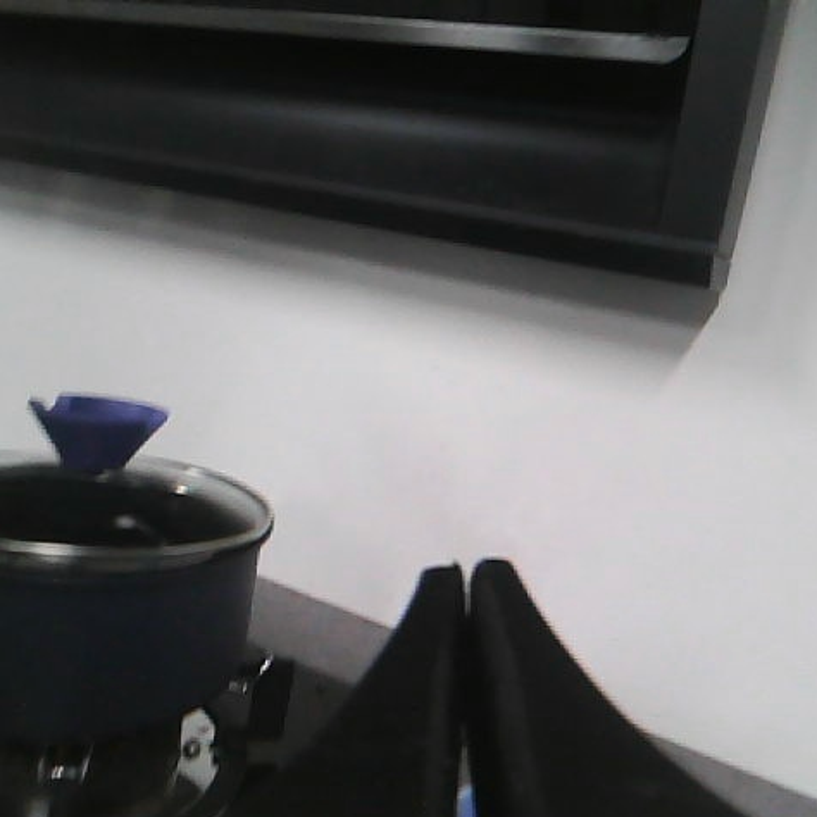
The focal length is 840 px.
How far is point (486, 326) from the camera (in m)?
0.60
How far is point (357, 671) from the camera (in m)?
0.58
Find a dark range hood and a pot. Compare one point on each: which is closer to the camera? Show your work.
Dark range hood: at (583, 133), depth ~ 52.5 cm
Pot: at (85, 595), depth ~ 34.2 cm
Compare the depths: 34.2 < 52.5
Answer: pot
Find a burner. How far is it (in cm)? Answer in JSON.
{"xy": [147, 776], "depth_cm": 40.4}
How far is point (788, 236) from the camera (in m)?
0.51
